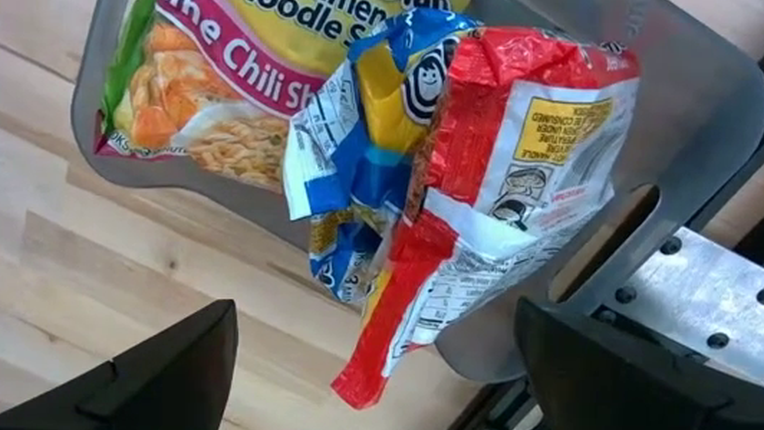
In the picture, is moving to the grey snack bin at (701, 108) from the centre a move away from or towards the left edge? away from
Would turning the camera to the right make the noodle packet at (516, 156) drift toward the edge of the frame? no
